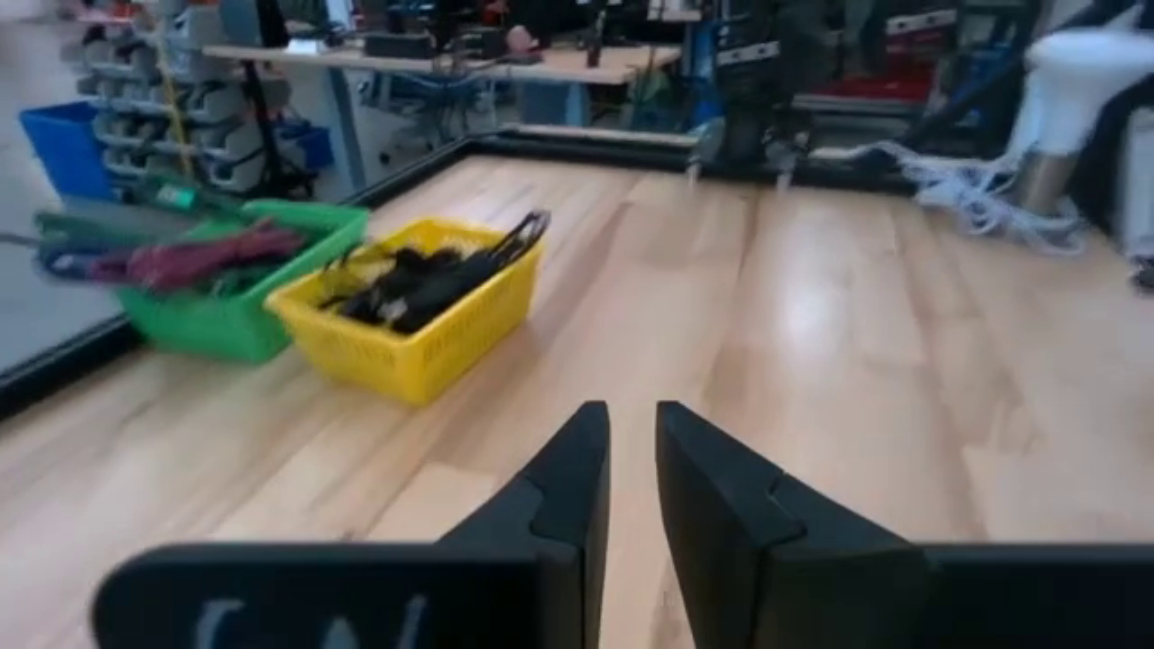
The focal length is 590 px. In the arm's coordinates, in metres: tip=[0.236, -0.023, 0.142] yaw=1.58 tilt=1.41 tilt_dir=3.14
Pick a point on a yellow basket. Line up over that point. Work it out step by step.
Yellow basket: pixel (406, 366)
Where the gripper would land: below the image
Offset right in the image ≈ -0.100 m
Offset up in the image ≈ 0.184 m
Image right, in the arm's axes = (cos(yaw), sin(yaw)) = (cos(1.58), sin(1.58)) = (-0.009, 1.000)
Image up, in the arm's axes = (-sin(yaw), cos(yaw)) = (-1.000, -0.009)
Move = offset right * image right + offset up * image up = -0.100 * (-0.009, 1.000) + 0.184 * (-1.000, -0.009) = (-0.183, -0.102) m
Goal = tip + move = (0.236, -0.023) + (-0.183, -0.102) = (0.053, -0.125) m
Distance to move = sqrt((-0.183)^2 + (-0.102)^2) = 0.210 m
Already lined up (within 0.02 m)? 0.210 >= 0.02, so no
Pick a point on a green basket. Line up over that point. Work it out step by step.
Green basket: pixel (193, 323)
Where the gripper would land: below the image
Offset right in the image ≈ -0.251 m
Offset up in the image ≈ 0.239 m
Image right, in the arm's axes = (cos(yaw), sin(yaw)) = (cos(1.58), sin(1.58)) = (-0.009, 1.000)
Image up, in the arm's axes = (-sin(yaw), cos(yaw)) = (-1.000, -0.009)
Move = offset right * image right + offset up * image up = -0.251 * (-0.009, 1.000) + 0.239 * (-1.000, -0.009) = (-0.237, -0.253) m
Goal = tip + move = (0.236, -0.023) + (-0.237, -0.253) = (-0.001, -0.276) m
Distance to move = sqrt((-0.237)^2 + (-0.253)^2) = 0.347 m
Already lined up (within 0.02 m)? 0.347 >= 0.02, so no
